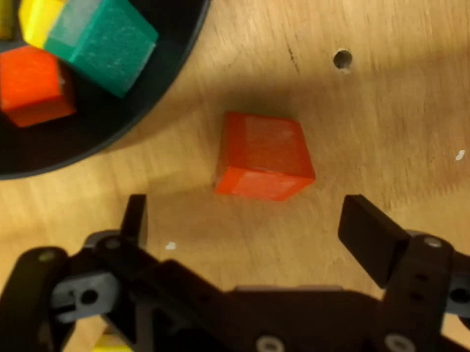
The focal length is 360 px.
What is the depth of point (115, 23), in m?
0.147
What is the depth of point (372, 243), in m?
0.136
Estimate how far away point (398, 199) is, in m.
0.208
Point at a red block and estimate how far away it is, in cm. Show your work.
Position in the image: (267, 151)
Edges: (262, 199), (273, 117)
Apparent size = √((273 − 262)² + (199 − 117)²) = 83 px
True size ≈ 4.3 cm
Depth = focal length × true size ÷ apparent size = 360 × 4.3 ÷ 83 = 18.7 cm
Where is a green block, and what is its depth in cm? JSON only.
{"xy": [113, 49], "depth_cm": 15.1}
